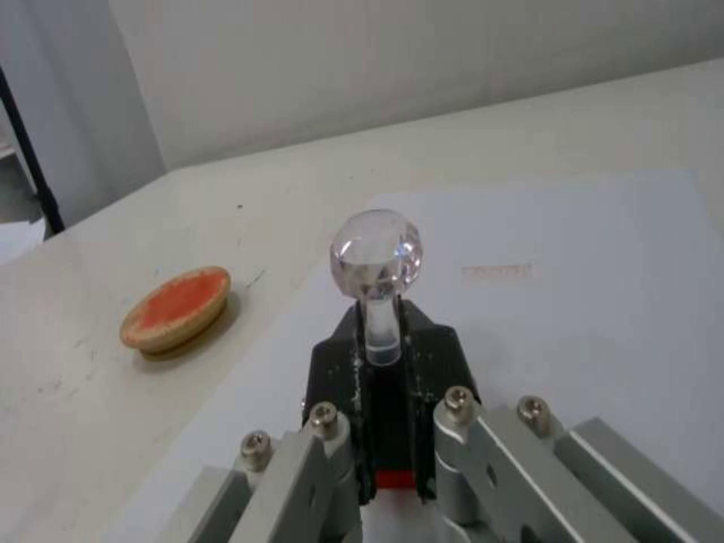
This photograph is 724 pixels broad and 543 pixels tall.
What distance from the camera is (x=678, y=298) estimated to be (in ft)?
0.51

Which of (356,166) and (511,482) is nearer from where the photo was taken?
(511,482)

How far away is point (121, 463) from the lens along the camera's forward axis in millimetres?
172

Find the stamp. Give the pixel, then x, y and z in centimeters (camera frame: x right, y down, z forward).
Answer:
[377,302], at (0.5, 0.6, 11.4)

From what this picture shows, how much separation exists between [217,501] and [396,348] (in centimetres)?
6.3

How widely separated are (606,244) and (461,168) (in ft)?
0.50

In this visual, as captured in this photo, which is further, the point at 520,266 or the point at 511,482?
the point at 520,266

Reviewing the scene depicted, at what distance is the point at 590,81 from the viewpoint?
419mm

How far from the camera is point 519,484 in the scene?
0.07 meters

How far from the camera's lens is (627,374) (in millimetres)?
134

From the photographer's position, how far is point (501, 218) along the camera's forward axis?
0.799 feet

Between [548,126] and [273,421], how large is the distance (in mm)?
334

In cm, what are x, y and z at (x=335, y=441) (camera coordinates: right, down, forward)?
(-0.6, 3.0, 8.6)

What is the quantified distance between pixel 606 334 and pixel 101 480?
0.23m

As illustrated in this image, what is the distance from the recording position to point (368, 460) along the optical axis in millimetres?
97

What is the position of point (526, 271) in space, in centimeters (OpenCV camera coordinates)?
(8.7, -0.1, 19.4)

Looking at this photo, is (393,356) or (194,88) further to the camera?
(194,88)

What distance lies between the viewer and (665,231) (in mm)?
189
